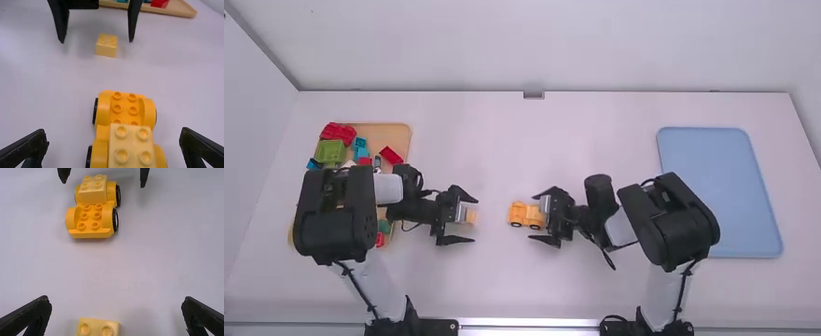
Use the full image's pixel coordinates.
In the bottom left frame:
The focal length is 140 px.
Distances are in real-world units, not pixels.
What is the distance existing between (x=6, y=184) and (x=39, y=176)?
0.07 meters

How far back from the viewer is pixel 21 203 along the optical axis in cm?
23.7

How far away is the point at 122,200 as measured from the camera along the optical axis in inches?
8.09

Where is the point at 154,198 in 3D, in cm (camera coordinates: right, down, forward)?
(5.8, -8.0, 19.9)

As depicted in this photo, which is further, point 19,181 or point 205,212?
point 19,181

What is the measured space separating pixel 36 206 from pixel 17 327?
21.7cm

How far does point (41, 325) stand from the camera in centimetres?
8.4

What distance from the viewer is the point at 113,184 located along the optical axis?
174 millimetres

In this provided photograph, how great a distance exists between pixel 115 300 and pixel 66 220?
10.4 centimetres

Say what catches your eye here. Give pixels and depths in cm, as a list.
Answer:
- yellow car (90, 220): 16.4 cm

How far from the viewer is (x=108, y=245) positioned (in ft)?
0.54

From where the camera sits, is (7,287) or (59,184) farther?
(59,184)

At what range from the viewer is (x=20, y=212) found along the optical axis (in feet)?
0.73

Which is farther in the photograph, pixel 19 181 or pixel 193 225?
pixel 19 181

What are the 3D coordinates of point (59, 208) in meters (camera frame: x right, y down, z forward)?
(-0.089, -0.072, 0.216)

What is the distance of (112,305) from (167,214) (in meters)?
0.13

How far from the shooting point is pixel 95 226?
0.16m

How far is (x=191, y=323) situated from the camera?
83mm
